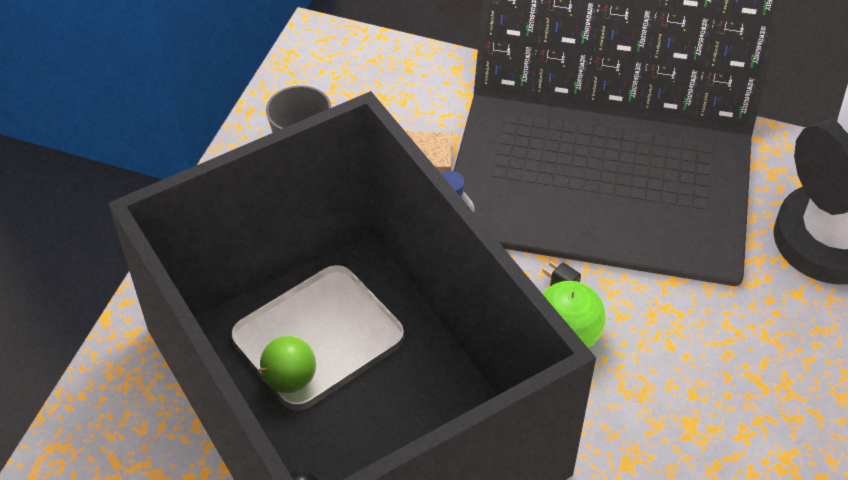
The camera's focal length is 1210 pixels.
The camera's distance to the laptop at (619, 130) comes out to 5.1 ft.
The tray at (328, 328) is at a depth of 4.5 ft.
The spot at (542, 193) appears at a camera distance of 4.9 ft.
